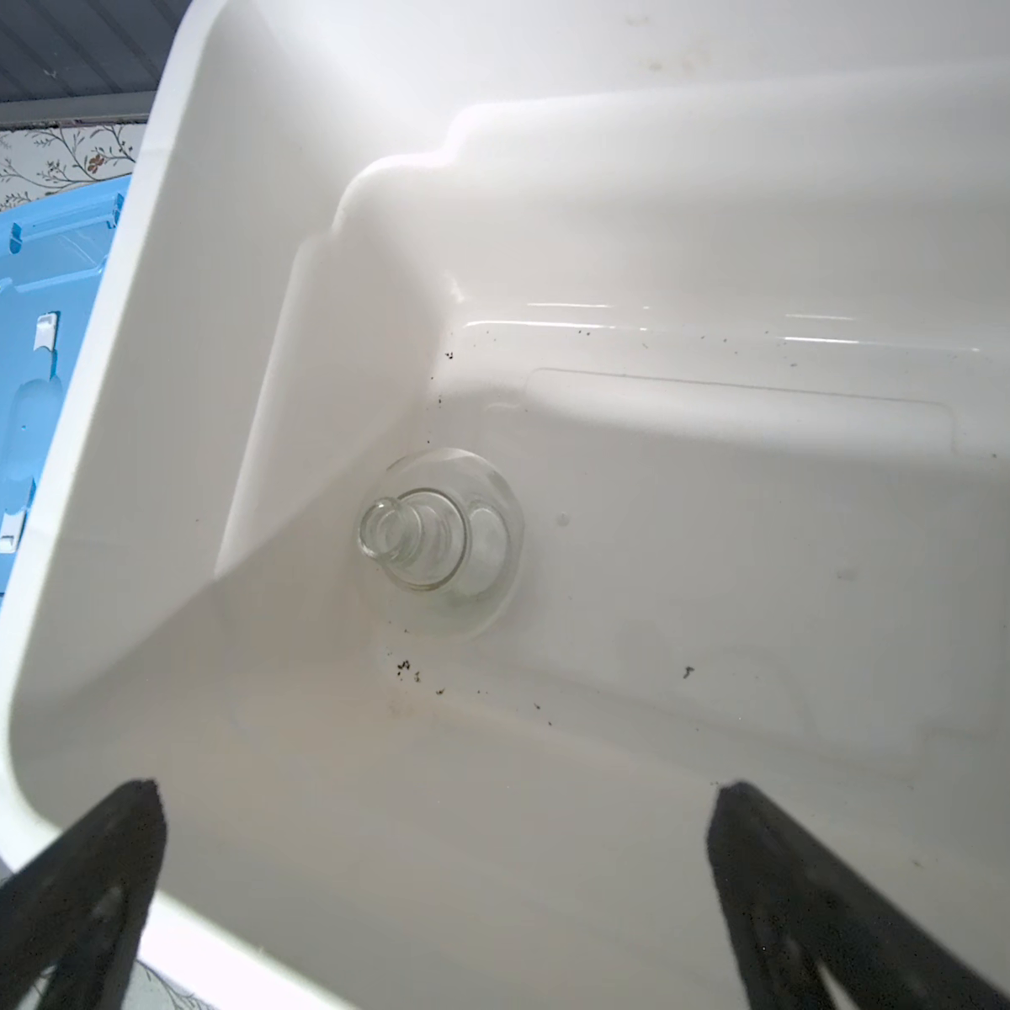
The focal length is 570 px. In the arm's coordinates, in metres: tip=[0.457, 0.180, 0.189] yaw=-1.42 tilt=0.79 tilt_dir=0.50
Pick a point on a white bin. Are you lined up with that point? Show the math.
White bin: at (817, 279)
Where the gripper would land if lowered vertically: (559, 714)
Offset right in the image ≈ 0.116 m
Offset up in the image ≈ 0.160 m
Image right, in the arm's axes = (cos(yaw), sin(yaw)) = (cos(-1.42), sin(-1.42)) = (0.150, -0.989)
Image up, in the arm's axes = (-sin(yaw), cos(yaw)) = (0.989, 0.150)
Move = offset right × image right + offset up × image up = 0.116 × (0.150, -0.989) + 0.160 × (0.989, 0.150) = (0.176, -0.091) m
New position = tip + move = (0.457, 0.180) + (0.176, -0.091) = (0.633, 0.089) m
Length of the move = √(0.176² + (-0.091)²) = 0.198 m
Lined up (within 0.02 m)? 0.198 ≥ 0.02, so no
